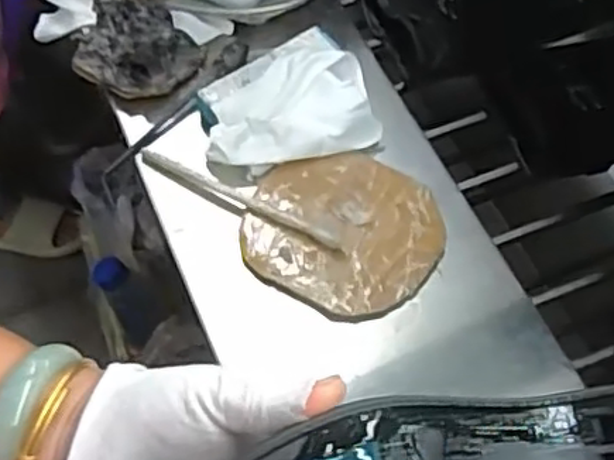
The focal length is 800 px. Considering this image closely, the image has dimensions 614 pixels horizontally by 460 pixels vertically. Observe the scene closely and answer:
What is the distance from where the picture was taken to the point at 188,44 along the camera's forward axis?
764mm

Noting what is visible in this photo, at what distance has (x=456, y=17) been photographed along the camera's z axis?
0.785 metres

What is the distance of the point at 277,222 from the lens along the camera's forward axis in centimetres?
64.4

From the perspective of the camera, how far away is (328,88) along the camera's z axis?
0.701 metres

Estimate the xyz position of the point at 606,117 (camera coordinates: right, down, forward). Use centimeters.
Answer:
(27.4, -9.9, 74.3)

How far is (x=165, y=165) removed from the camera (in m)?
0.696

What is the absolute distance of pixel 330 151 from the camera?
2.236 feet

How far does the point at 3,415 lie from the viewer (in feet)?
1.051

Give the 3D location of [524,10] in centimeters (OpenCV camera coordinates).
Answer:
(20.1, -19.8, 76.0)

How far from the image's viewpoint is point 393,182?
2.200 ft

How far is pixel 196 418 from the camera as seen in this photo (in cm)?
30.1
